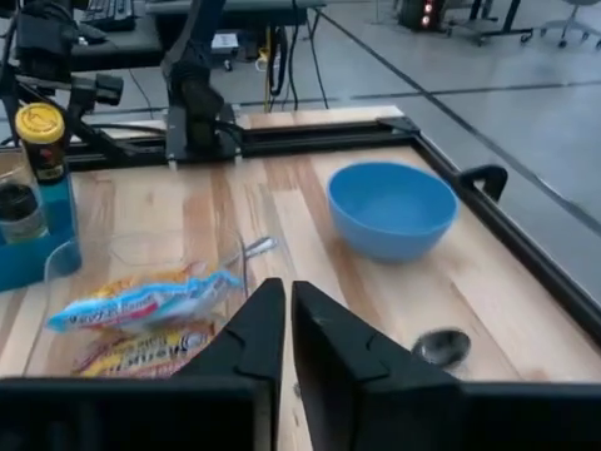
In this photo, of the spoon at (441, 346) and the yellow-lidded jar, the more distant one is the yellow-lidded jar.
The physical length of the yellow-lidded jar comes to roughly 9.1cm.
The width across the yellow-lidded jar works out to 4.5cm.
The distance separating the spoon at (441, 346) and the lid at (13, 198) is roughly 44.6cm.
